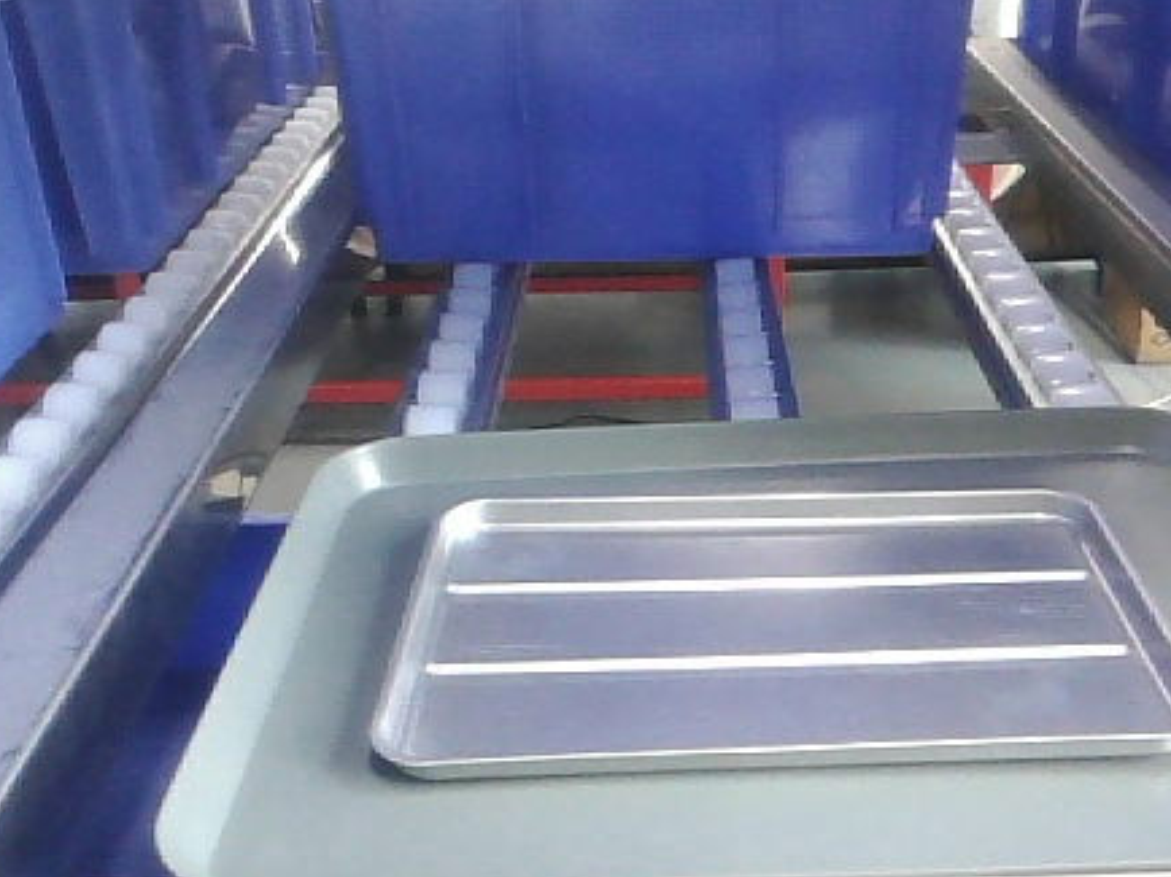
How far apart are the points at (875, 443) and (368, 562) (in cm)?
20.2
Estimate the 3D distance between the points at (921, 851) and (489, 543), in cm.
20.3
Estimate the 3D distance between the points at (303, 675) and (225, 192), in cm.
56.4
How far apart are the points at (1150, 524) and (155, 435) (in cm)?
38.4
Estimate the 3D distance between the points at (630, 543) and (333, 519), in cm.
11.2
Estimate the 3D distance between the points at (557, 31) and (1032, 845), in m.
0.53
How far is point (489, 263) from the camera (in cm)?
75.0
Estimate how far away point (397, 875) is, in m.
0.34
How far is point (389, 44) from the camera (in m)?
0.69
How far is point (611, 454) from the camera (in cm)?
52.8
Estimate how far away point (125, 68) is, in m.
0.71
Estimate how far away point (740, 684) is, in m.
0.40
